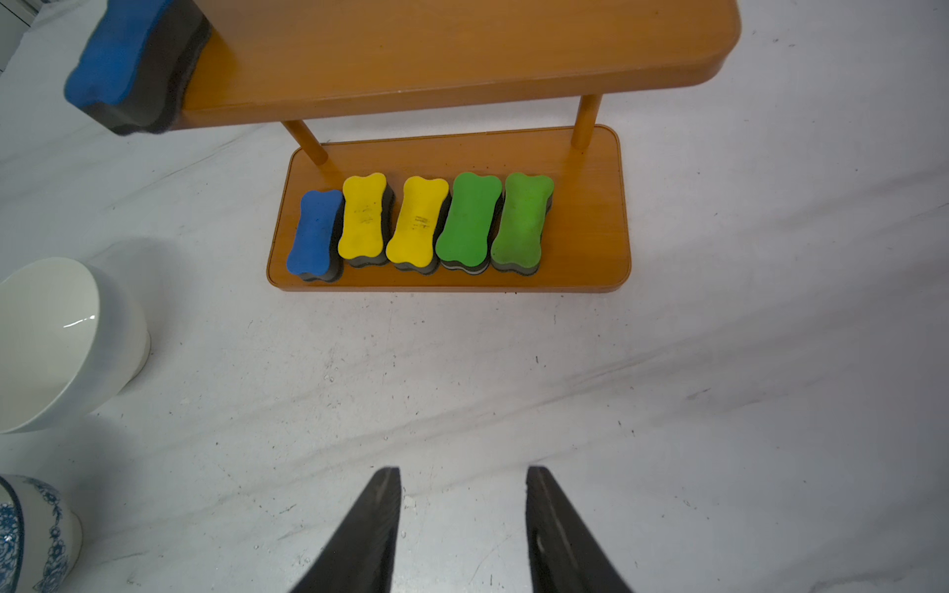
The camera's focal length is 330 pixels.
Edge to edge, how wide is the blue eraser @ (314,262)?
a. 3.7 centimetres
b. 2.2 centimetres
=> a. 3.7 centimetres
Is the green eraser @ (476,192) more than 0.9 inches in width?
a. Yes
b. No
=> a. Yes
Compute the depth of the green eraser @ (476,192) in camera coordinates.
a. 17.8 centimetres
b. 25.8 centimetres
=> b. 25.8 centimetres
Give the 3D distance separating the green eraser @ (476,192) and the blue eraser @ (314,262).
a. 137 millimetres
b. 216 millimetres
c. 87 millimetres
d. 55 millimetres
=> a. 137 millimetres
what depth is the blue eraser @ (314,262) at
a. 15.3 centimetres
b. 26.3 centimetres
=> b. 26.3 centimetres
